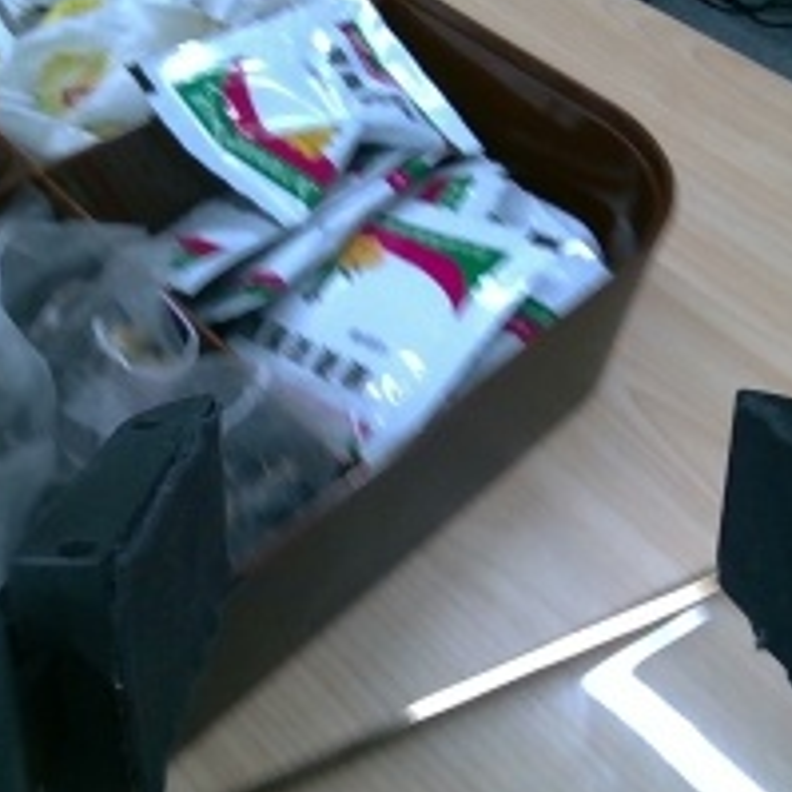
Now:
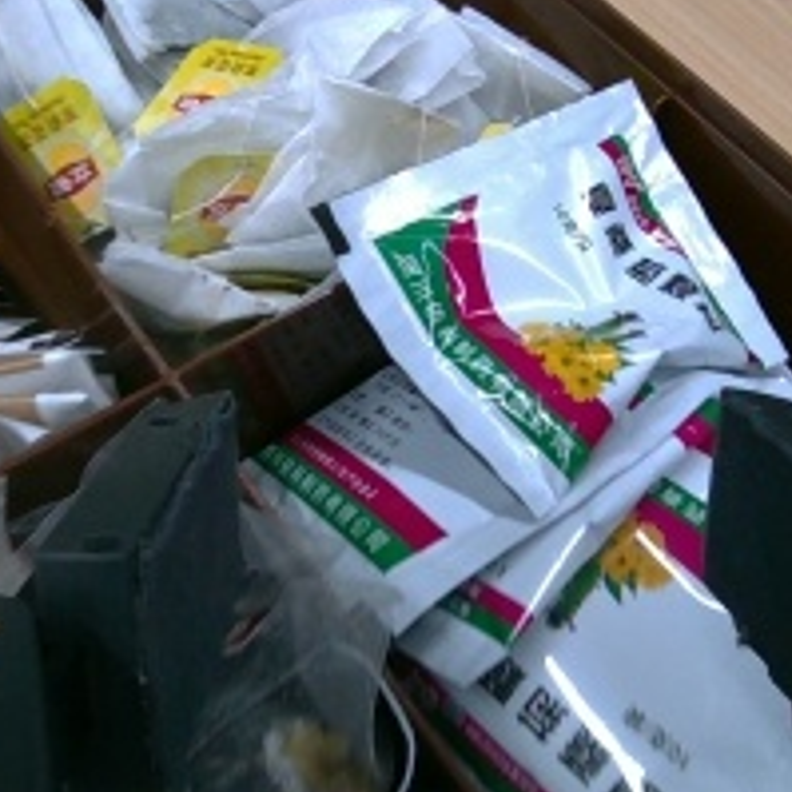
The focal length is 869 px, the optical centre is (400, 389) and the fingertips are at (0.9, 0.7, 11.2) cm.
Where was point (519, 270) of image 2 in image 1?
[278, 99]
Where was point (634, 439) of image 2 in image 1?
[352, 181]
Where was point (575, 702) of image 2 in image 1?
[319, 337]
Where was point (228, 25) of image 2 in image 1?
out of view
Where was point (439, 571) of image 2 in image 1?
[219, 265]
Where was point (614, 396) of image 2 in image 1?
[334, 153]
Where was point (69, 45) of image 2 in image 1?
out of view
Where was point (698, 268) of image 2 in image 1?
[413, 98]
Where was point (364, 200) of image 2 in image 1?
[163, 59]
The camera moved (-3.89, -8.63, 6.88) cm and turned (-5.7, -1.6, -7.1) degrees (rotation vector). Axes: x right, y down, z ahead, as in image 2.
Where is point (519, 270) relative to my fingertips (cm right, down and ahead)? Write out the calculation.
In image 1: (278, 99)
Lens distortion: small
Corrected for the turn = (278, 99) rotated by (5.7, 1.6, 7.1) degrees = (342, -12)
Parallax in y = -12 − 270 = -282 px
Pixels from centre = -12 − 389 = -401 px
Depth = (focal length × move down − pixels from centre × move ahead) ÷ parallax = (869 × (-8.63) − (-401) × 6.88) ÷ (-282) = (-7499.47 − (-2758.88)) ÷ (-282) = -4740.59 ÷ (-282) = 16.8 cm
Right of the camera = (x − centre x) × depth ÷ focal length = (519 − 400) × 16.8 ÷ 869 = 2.3 cm
Down from the camera = (y − centre y) × depth ÷ focal length = (270 − 389) × 16.8 ÷ 869 = -2.3 cm
From the fingertips = (right, down, depth) − fingertips = (2.3, -2.3, 16.8) − (0.9, 0.7, 11.2) = (1.4, -3.0, 5.6) cm
Between the fingers? no
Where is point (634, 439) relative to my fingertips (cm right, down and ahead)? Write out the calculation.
In image 1: (352, 181)
Lens distortion: small
Corrected for the turn = (352, 181) rotated by (5.7, 1.6, 7.1) degrees = (407, 84)
Parallax in y = 84 − 439 = -355 px
Pixels from centre = 84 − 389 = -305 px
Depth = (focal length × move down − pixels from centre × move ahead) ÷ parallax = (869 × (-8.63) − (-305) × 6.88) ÷ (-355) = (-7499.47 − (-2098.4)) ÷ (-355) = -5401.07 ÷ (-355) = 15.2 cm
Right of the camera = (x − centre x) × depth ÷ focal length = (634 − 400) × 15.2 ÷ 869 = 4.1 cm
Down from the camera = (y − centre y) × depth ÷ focal length = (439 − 389) × 15.2 ÷ 869 = 0.9 cm
From the fingertips = (right, down, depth) − fingertips = (4.1, 0.9, 15.2) − (0.9, 0.7, 11.2) = (3.2, 0.2, 4.0) cm
Between the fingers? no
